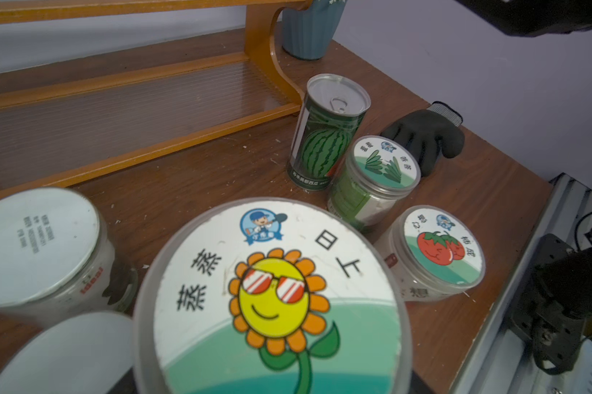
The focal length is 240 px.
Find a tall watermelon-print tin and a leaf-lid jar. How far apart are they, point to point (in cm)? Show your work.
Tall watermelon-print tin: pixel (330, 132), depth: about 27.8 cm
Leaf-lid jar: pixel (381, 162), depth: about 27.7 cm
Offset across the image: about 6.6 cm
Depth offset = 27.8 - 27.7 = 0.1 cm
Straight-line distance = sqrt(offset across the image^2 + depth offset^2) = sqrt(6.6^2 + 0.1^2) = 6.6 cm
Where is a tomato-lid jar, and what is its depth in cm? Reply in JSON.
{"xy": [442, 248], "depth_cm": 22.8}
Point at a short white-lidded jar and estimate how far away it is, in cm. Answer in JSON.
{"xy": [71, 357], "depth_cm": 12.7}
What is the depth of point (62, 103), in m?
0.35
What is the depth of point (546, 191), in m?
0.46
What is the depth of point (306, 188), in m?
0.35
